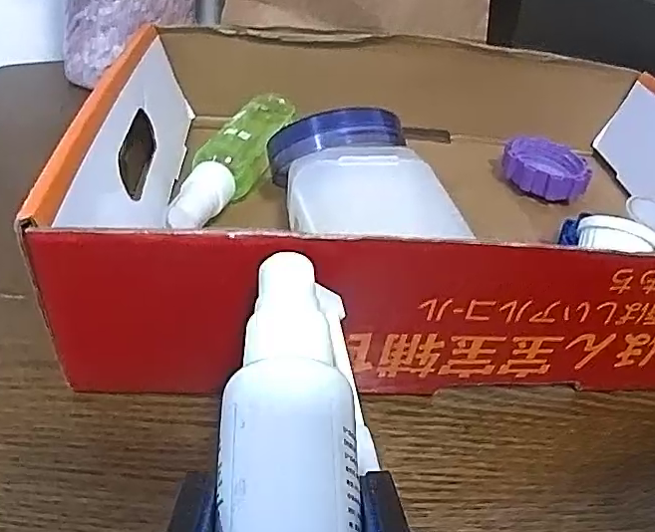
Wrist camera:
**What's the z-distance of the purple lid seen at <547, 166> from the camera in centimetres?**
~32.9 centimeters.

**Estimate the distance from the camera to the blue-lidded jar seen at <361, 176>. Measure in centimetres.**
~25.1 centimeters.

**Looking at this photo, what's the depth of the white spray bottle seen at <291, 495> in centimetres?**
~9.9 centimeters.

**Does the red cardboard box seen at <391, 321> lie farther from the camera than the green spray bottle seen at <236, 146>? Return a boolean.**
False

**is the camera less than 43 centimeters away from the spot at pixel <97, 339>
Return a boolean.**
True

